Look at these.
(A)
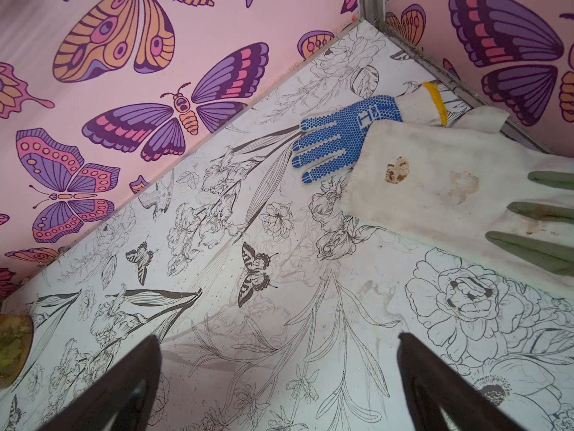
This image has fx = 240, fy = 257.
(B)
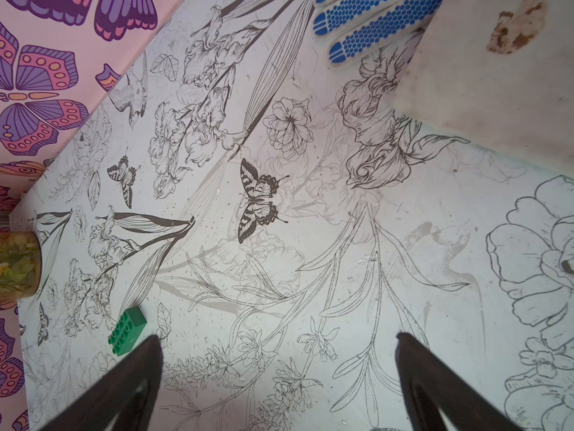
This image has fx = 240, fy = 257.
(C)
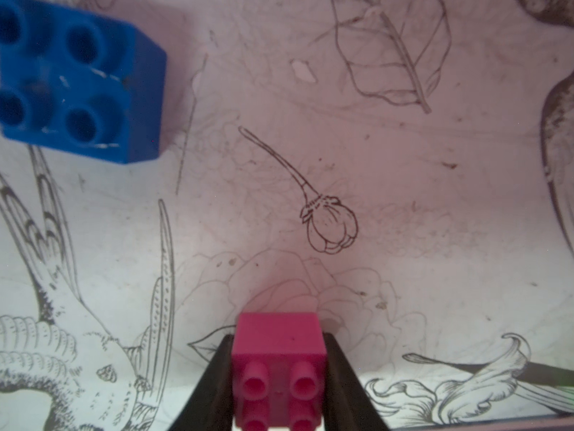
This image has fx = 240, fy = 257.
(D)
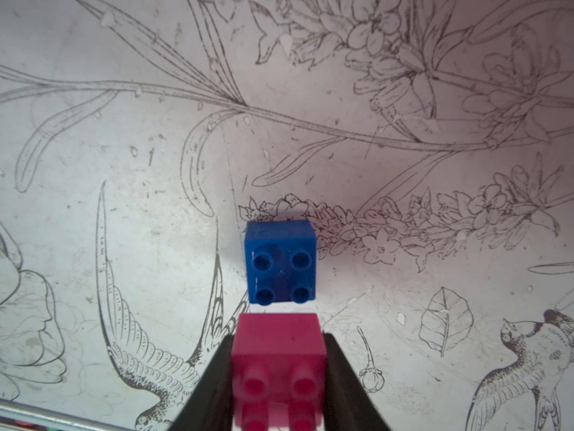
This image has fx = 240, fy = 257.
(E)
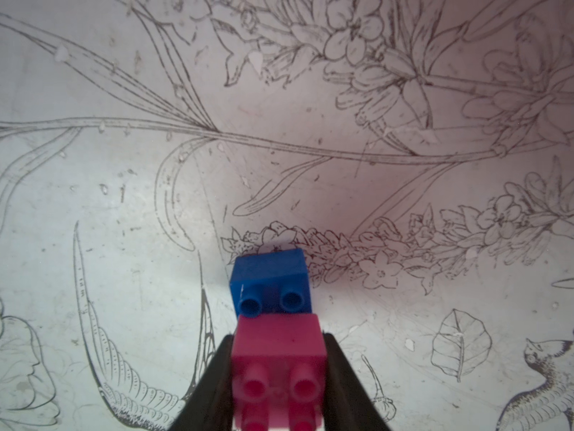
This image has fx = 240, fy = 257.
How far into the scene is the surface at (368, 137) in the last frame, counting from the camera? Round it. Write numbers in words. ten centimetres
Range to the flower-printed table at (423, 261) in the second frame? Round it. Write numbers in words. twenty centimetres
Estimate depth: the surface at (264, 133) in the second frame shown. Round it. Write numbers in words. twenty-seven centimetres
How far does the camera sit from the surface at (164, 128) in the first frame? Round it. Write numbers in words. forty-nine centimetres
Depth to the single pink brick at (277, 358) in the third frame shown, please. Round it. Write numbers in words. eight centimetres
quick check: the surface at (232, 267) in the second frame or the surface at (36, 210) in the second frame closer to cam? the surface at (232, 267) in the second frame
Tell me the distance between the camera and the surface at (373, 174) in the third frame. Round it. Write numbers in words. nine centimetres
